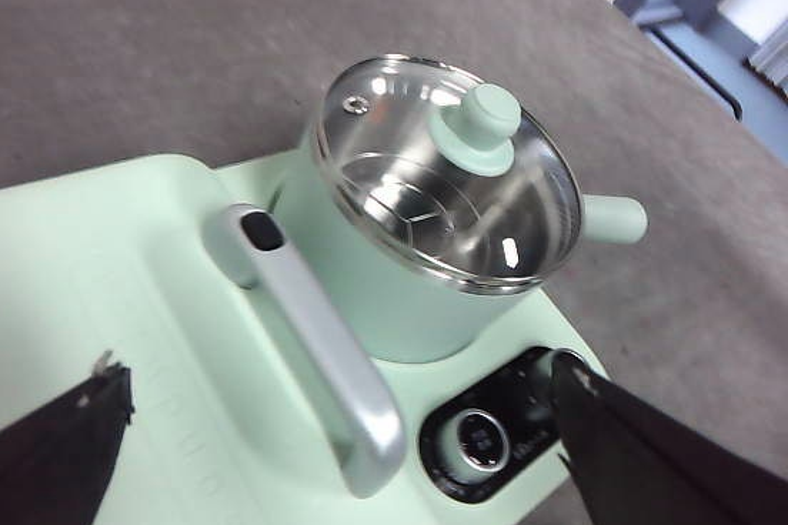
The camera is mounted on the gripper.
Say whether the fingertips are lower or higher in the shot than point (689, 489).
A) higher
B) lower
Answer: A) higher
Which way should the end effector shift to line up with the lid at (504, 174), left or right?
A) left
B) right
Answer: B) right
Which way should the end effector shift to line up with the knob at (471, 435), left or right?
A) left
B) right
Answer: B) right
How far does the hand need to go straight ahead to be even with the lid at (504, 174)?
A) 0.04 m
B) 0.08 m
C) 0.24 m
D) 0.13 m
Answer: C) 0.24 m
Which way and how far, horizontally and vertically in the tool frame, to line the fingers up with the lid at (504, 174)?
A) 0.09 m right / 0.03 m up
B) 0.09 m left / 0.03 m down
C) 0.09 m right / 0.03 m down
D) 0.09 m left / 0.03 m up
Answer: C) 0.09 m right / 0.03 m down
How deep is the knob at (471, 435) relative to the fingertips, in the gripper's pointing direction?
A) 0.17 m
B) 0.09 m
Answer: A) 0.17 m
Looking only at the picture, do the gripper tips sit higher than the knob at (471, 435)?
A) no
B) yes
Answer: B) yes
